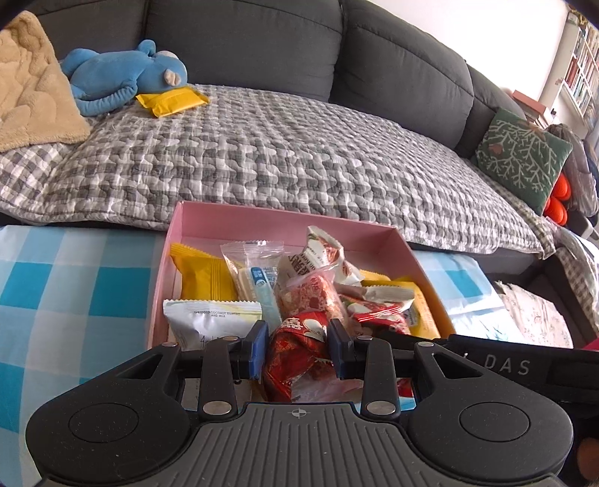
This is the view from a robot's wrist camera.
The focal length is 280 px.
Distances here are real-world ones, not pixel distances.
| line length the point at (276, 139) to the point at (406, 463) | 15.4 inches. |
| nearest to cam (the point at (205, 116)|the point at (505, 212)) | The point at (205, 116). |
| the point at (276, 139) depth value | 14.5 inches. |
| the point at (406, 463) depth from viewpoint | 1.6 inches. |
